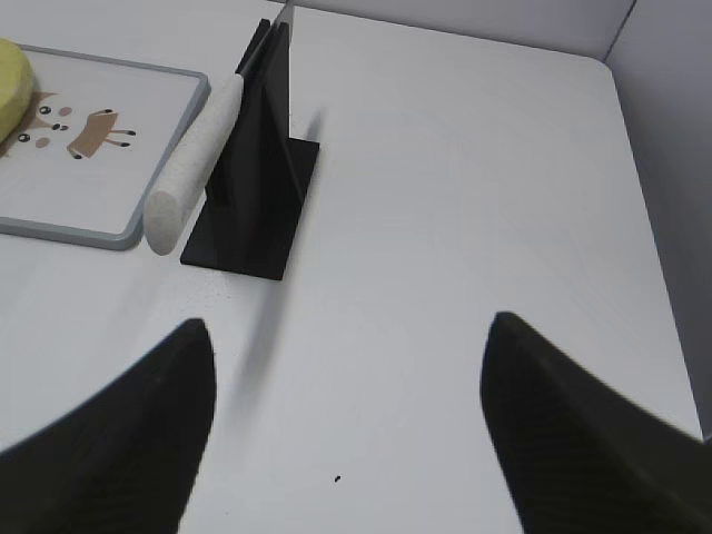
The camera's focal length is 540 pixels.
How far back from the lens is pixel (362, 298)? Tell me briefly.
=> It's roughly 408 millimeters from the lens.
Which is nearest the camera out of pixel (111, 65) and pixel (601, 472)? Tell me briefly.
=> Pixel (601, 472) is closest.
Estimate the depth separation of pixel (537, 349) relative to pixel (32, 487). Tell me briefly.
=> That's about 37 millimeters.
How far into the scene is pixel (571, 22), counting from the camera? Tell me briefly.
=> Close to 642 millimeters.
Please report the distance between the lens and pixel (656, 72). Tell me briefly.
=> Approximately 591 millimeters.
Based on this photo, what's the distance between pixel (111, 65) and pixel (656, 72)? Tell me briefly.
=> About 564 millimeters, straight-line.
